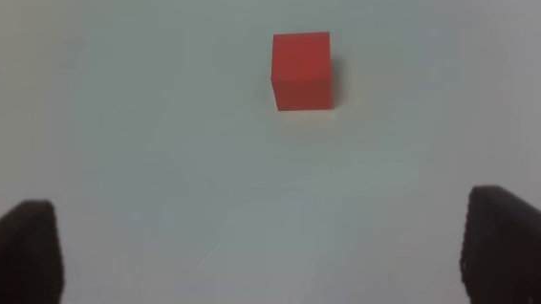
The side offset from the fingertips to the matte red cube works out to 5.1 cm right.
The distance from the camera to the matte red cube is 39.6 cm.
